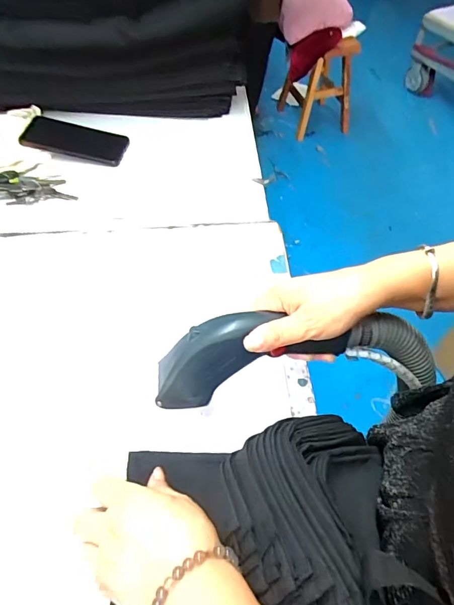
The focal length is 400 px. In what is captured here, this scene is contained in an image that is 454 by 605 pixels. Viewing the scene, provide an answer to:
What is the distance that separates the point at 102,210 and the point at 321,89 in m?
1.962

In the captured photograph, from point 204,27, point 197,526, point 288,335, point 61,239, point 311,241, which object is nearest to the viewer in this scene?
point 197,526

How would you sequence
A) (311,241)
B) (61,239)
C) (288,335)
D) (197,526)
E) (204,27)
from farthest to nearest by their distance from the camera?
1. (311,241)
2. (204,27)
3. (61,239)
4. (288,335)
5. (197,526)

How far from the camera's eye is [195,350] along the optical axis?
353 millimetres

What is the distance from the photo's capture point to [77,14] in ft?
1.966

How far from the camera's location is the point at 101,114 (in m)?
0.752

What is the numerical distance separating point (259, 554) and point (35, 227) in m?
0.508

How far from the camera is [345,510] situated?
1.080ft

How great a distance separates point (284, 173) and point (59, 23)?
5.208 ft

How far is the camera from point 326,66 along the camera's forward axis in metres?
2.094

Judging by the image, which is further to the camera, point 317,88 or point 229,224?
point 317,88

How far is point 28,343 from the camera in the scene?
60.1 centimetres

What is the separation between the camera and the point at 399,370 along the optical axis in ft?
1.296

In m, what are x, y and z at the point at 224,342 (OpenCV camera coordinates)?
(-0.002, 0.035, 0.354)

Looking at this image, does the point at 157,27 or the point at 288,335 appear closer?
the point at 288,335

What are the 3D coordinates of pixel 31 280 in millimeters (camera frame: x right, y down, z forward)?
(-290, -33, 595)

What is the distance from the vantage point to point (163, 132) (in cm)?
75.7

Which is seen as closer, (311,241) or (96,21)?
(96,21)

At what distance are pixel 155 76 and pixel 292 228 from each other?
4.010 feet

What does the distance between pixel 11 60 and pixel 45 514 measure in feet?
2.216

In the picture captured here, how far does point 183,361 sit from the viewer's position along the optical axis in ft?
1.166

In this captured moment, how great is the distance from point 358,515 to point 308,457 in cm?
5.7

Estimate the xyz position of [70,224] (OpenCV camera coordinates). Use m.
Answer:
(-0.227, -0.113, 0.581)
